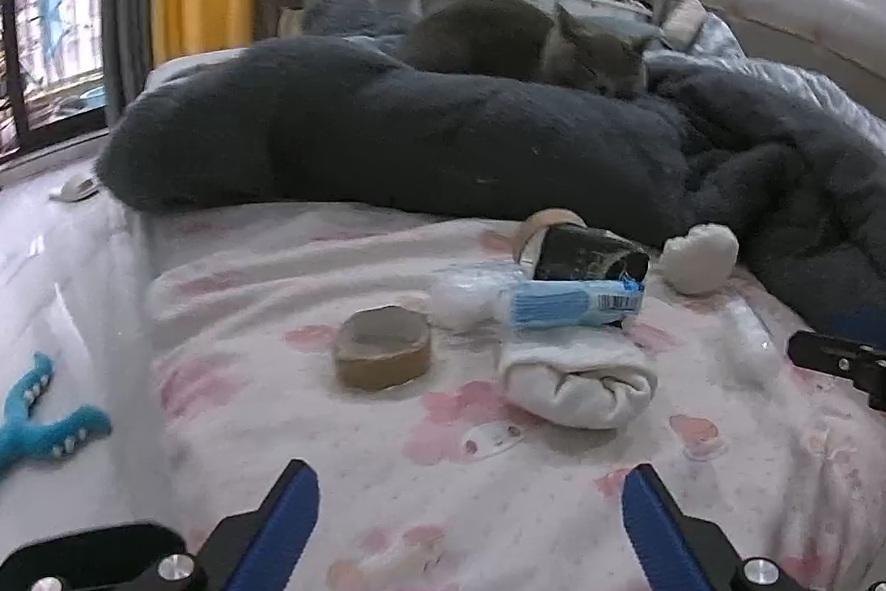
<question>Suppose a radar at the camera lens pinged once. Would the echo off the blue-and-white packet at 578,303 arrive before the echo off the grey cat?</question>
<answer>yes</answer>
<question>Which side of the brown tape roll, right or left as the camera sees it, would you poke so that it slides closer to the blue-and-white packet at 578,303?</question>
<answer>left</answer>
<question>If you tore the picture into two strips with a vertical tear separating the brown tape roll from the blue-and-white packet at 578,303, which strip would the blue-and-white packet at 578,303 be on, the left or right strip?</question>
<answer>right</answer>
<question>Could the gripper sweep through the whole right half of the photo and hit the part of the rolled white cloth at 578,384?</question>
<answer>yes</answer>
